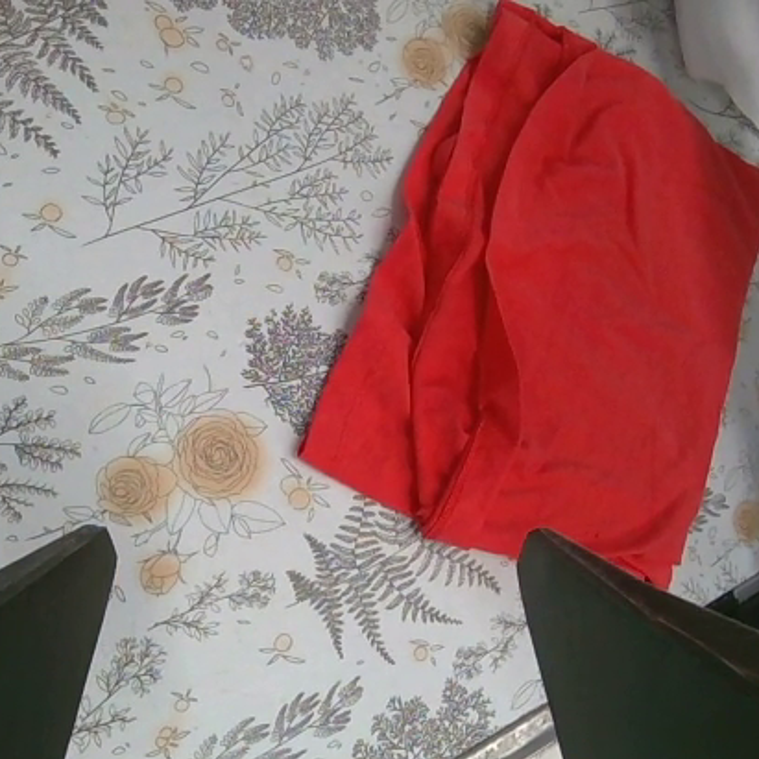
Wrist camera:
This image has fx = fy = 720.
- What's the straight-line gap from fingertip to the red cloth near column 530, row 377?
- 10.0 in.
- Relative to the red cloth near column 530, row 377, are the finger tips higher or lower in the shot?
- Lower.
